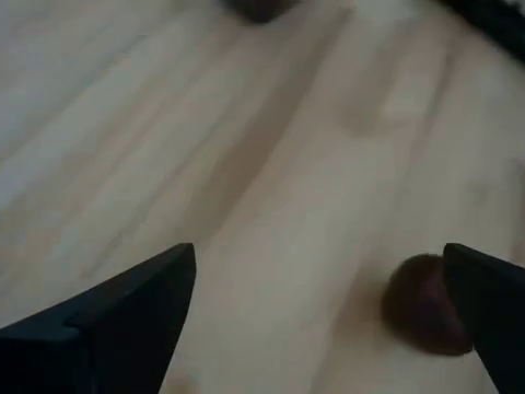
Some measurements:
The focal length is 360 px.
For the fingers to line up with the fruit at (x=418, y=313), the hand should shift 6.9 cm right.
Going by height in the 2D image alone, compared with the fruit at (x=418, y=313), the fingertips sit higher.
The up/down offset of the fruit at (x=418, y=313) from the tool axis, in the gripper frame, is 8.7 cm down.
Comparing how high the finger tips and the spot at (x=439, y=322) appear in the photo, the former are higher.
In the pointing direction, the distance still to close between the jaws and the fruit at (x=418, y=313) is 8.8 cm.
